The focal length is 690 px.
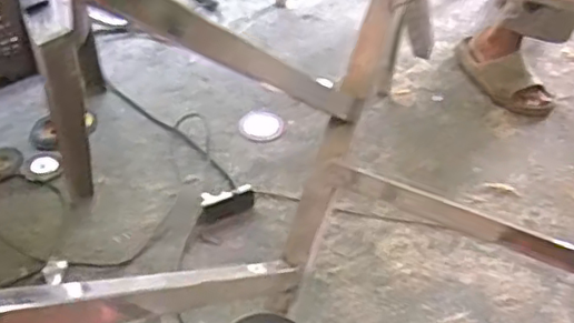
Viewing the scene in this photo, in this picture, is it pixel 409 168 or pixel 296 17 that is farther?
pixel 296 17

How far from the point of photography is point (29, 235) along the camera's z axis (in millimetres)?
1348

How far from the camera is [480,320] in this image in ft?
4.104

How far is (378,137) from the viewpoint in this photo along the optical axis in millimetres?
1634

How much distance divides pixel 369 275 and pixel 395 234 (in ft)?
0.378

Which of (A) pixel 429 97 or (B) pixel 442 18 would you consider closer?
(A) pixel 429 97

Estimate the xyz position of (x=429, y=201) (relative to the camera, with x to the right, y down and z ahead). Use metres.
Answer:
(0.299, 0.083, 1.464)

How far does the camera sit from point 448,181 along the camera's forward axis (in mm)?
1524

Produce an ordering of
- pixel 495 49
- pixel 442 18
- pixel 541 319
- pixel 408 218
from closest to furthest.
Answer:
1. pixel 541 319
2. pixel 408 218
3. pixel 495 49
4. pixel 442 18

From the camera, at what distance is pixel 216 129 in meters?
1.614

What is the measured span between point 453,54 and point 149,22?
859 mm

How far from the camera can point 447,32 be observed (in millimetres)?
2069

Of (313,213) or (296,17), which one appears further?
(296,17)

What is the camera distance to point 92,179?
1459mm

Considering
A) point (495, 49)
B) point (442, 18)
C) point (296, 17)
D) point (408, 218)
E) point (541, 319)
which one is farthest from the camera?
point (442, 18)

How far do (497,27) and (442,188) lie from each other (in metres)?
0.504

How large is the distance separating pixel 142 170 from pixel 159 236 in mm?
207

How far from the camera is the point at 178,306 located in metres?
1.197

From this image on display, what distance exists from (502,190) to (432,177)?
14.9 cm

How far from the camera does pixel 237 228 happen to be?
140.1 cm

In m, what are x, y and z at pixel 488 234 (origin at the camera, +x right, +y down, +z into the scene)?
(0.405, 0.146, 1.410)

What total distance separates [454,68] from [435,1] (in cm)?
48.8

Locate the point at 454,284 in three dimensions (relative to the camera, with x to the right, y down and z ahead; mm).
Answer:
(310, 228, 1303)
